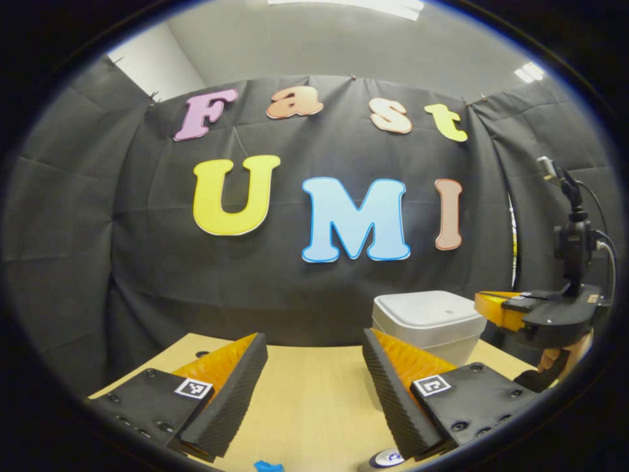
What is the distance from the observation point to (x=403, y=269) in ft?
2.17

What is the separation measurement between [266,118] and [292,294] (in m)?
0.76

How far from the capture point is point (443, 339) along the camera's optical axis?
27.1 centimetres

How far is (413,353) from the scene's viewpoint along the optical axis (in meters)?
0.10

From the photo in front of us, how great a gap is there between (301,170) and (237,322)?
68.0 centimetres

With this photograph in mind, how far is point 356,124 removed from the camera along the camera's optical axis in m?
0.71

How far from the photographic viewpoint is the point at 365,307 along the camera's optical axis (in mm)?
688

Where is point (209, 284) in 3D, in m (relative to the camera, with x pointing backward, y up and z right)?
(-0.684, -0.202, -0.387)

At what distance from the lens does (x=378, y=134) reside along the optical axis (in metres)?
0.71

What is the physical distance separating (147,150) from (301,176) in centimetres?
75.7

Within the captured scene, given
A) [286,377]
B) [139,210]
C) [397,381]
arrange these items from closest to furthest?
1. [397,381]
2. [286,377]
3. [139,210]

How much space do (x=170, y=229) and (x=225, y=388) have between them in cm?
80.4

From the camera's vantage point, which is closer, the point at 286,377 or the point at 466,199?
the point at 286,377

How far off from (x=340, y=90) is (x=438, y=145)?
0.49 meters

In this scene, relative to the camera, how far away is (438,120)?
0.68 m

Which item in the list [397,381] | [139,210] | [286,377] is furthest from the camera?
[139,210]

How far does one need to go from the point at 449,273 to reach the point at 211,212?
931mm

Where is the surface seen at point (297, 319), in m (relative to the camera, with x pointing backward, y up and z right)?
(-0.704, -0.344, -0.060)

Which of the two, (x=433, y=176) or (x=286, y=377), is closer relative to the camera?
(x=286, y=377)

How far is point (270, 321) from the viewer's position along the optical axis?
69.8 centimetres

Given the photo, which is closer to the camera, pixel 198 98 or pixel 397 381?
pixel 397 381

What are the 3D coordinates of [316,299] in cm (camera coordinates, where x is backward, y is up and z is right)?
(-70.6, -25.5, 0.6)

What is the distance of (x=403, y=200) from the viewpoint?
65.8 cm
